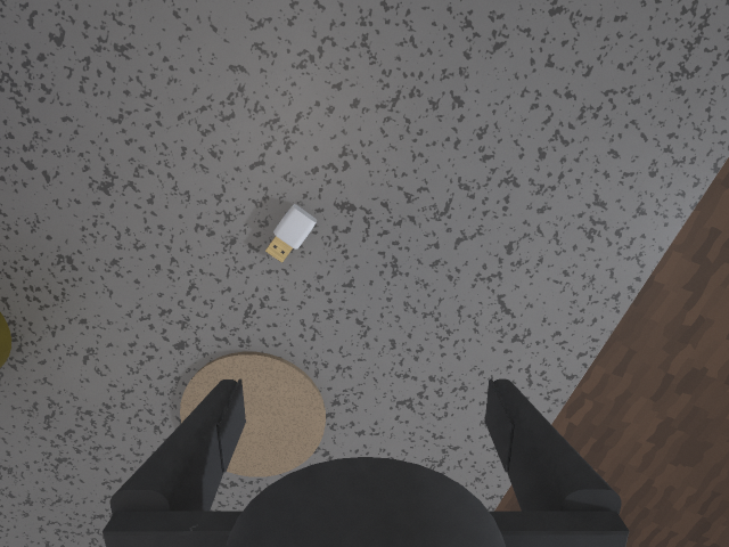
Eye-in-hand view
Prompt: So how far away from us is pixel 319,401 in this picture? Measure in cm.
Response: 29.3

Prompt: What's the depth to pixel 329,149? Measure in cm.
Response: 24.6

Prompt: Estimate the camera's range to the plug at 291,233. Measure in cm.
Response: 25.0

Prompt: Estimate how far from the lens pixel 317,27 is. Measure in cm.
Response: 22.7

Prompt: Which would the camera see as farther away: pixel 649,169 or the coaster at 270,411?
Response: coaster at 270,411

